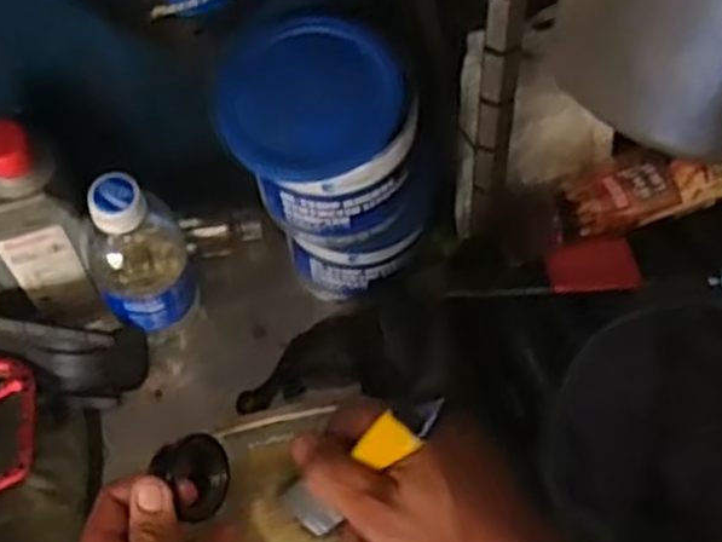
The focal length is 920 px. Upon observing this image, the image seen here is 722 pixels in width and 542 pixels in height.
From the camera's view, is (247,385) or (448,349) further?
(247,385)

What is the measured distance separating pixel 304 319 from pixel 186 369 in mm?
91

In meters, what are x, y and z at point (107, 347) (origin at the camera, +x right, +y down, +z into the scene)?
(-0.170, 0.052, 0.604)

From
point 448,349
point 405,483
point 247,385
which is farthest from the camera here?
point 247,385

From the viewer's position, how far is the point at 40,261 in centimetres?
57.6

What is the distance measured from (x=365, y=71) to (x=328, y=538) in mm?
257

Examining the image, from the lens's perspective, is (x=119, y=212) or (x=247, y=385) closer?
(x=119, y=212)

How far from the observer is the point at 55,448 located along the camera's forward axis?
0.598 metres

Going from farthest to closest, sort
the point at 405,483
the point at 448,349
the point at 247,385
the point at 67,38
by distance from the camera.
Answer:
the point at 247,385 → the point at 448,349 → the point at 67,38 → the point at 405,483

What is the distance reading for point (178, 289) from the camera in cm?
59.2

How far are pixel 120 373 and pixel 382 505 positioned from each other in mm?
261

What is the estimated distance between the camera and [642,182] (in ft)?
1.945

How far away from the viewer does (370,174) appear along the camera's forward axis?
1.677 ft

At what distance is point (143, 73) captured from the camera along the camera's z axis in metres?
0.551

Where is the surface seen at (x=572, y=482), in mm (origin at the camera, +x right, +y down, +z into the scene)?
(122, 123, 539)

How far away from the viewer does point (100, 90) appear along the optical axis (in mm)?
552

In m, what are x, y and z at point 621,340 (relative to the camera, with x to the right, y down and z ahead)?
(0.147, 0.041, 0.535)

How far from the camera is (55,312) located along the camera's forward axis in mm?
627

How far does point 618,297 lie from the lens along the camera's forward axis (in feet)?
1.925

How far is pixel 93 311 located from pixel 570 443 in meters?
0.332

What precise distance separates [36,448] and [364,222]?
0.863 ft

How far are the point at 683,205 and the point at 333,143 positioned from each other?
24.5cm
